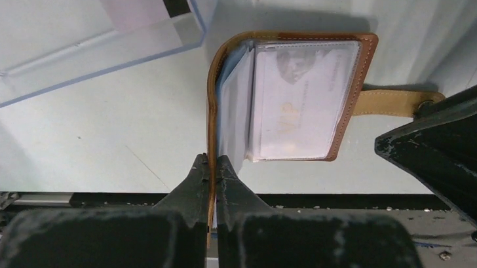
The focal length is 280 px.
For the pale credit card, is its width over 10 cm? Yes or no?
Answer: No.
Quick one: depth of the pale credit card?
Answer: 17.2 cm.
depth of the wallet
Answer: 18.4 cm.
